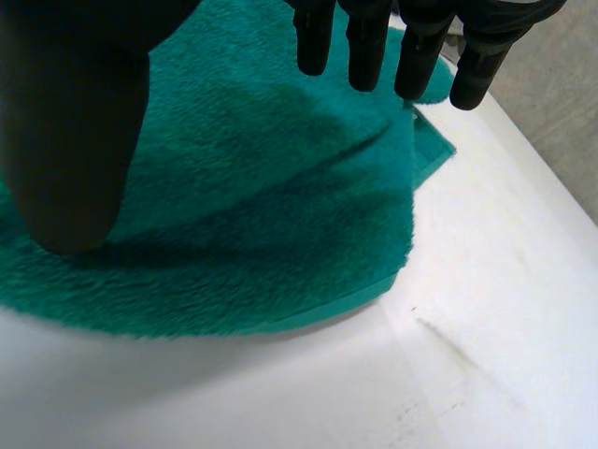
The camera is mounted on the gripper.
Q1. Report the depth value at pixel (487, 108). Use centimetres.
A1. Approximately 57.2 cm.

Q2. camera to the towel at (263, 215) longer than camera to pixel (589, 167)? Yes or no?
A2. no

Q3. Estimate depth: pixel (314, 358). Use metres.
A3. Around 0.151 m.

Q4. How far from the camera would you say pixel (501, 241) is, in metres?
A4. It's about 0.310 m away.

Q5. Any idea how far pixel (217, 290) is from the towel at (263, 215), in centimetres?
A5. Looks like 4.7 cm.

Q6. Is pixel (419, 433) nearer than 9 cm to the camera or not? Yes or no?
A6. no

